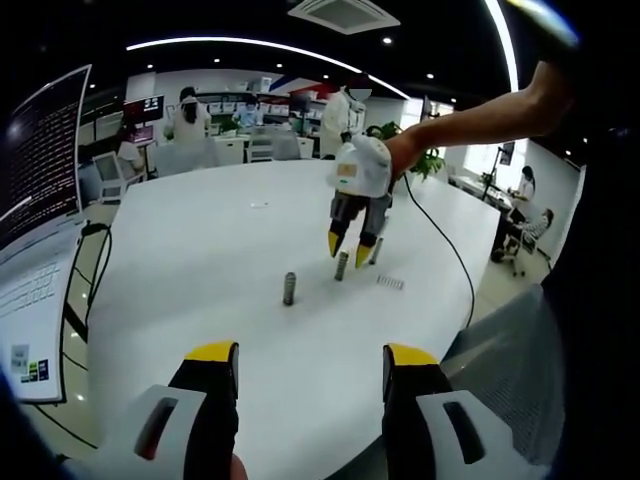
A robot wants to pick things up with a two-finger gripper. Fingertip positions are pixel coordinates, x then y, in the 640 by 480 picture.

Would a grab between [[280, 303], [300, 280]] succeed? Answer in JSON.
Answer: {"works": true}

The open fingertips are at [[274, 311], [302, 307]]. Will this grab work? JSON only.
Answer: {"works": false, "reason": "misses"}

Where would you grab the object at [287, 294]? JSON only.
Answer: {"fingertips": [[276, 291], [301, 288]]}

